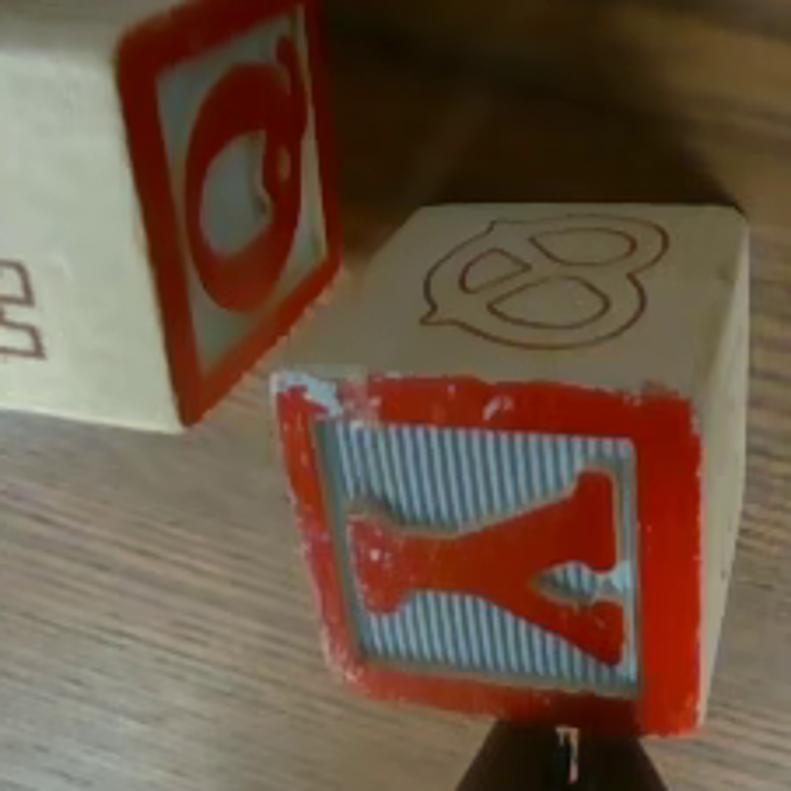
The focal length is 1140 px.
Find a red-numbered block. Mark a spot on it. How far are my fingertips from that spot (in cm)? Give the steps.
Where the fingertips would meet: pixel (554, 764), depth ≈ 9.5 cm
Red-numbered block: pixel (509, 397), depth ≈ 7.2 cm
Forward = object depth - fingertip depth = 7.2 - 9.5 = -2.3 cm
Right of the fingertips ≈ -0.3 cm
Down from the fingertips ≈ -3.2 cm
Distance = √(forward² + right² + down²) = √((-2.3)² + (-0.3)² + (-3.2)²) = 4.0 cm
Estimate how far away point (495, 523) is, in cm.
7.6
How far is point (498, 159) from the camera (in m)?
0.098
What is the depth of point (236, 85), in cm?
8.3
